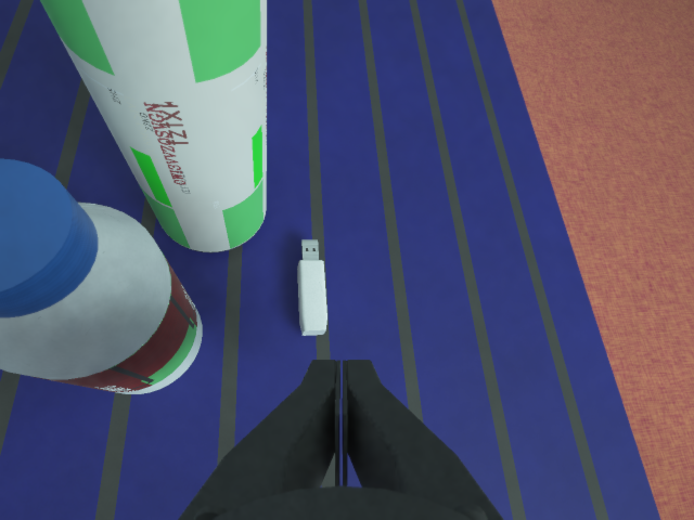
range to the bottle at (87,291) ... 86 mm
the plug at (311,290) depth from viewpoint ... 177 mm
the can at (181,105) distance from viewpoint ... 99 mm
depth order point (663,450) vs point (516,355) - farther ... Point (663,450)
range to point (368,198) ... 219 mm
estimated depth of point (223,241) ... 175 mm
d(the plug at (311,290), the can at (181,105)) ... 99 mm
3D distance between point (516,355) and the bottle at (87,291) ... 191 mm
